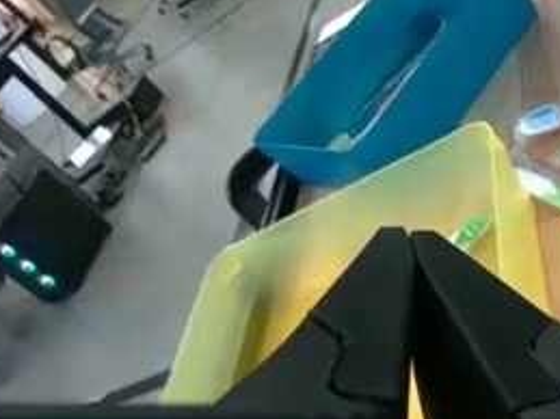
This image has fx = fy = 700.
does the camera sit more than 1 meter from pixel column 407, row 169
No.

From where this photo was taken, how far away is pixel column 368, row 93? Answer in m. No need to be exact. Leave out the unit.
0.8

depth from camera for pixel column 78, row 98
Answer in m. No need to be exact. Leave out the unit.
5.5

Tell me the distance from the viewpoint to pixel column 154, row 14. Answer in m. No need to be exact. Leave out the unit.
6.3

